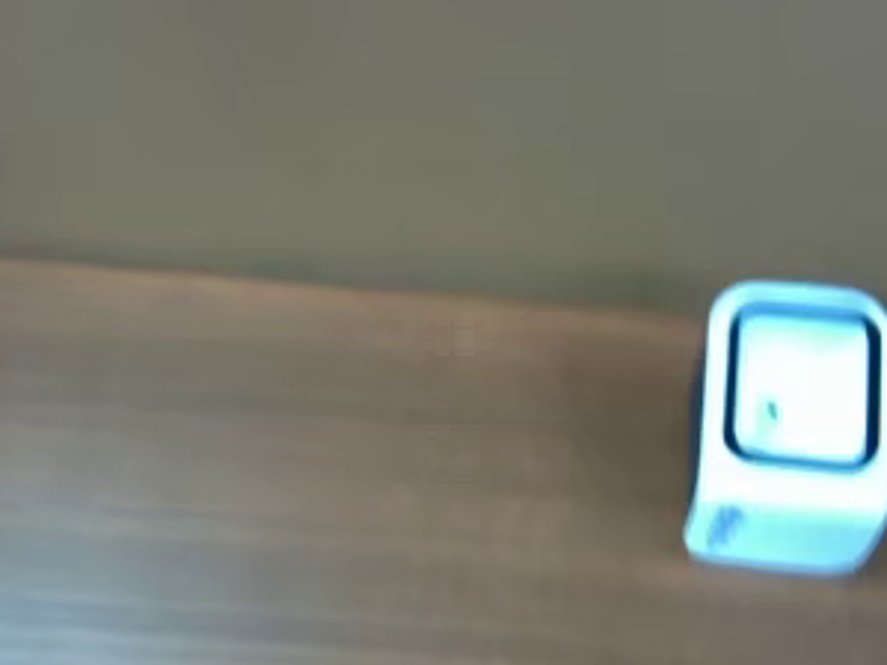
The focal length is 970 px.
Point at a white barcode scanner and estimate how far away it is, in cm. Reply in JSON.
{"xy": [790, 440], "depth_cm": 45.9}
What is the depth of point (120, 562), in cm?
53.6
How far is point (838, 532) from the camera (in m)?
0.458
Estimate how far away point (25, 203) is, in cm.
62.7
